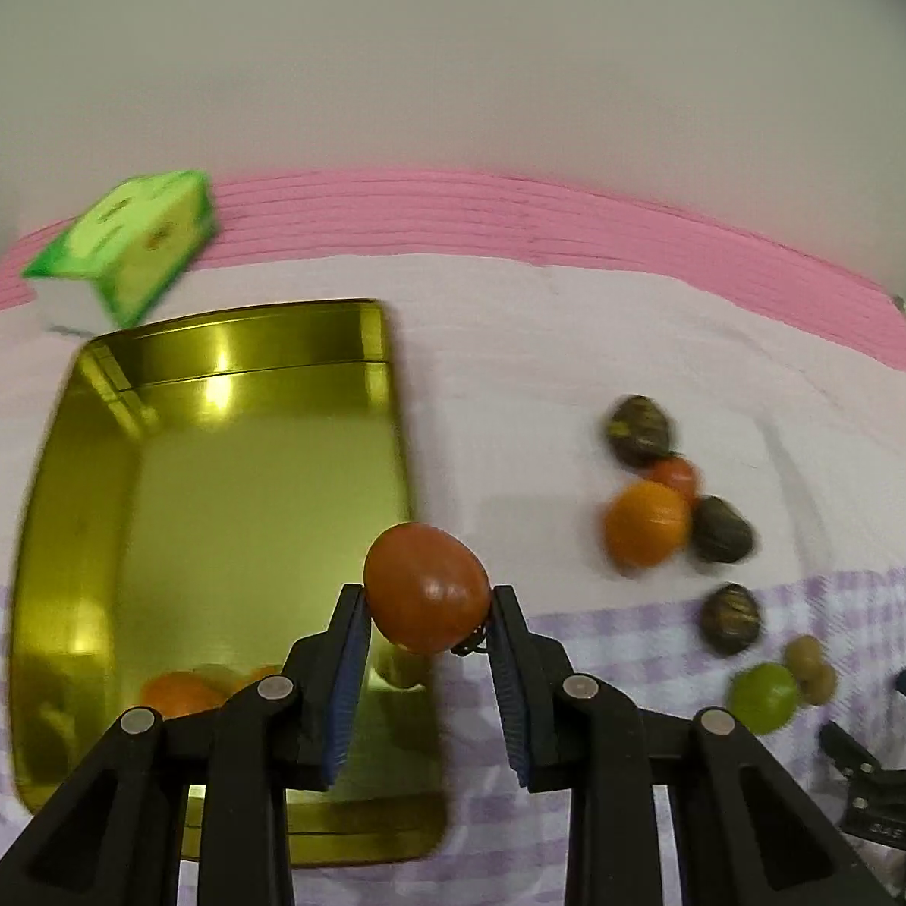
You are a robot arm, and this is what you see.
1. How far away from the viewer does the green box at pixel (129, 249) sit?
About 226 mm from the camera.
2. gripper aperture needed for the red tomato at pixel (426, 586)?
Maybe 35 mm.
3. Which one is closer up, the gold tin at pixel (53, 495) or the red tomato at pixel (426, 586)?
The red tomato is closer.
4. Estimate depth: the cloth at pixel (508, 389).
I'd estimate 257 mm.
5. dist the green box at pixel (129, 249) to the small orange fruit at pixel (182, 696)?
Estimated: 261 mm.
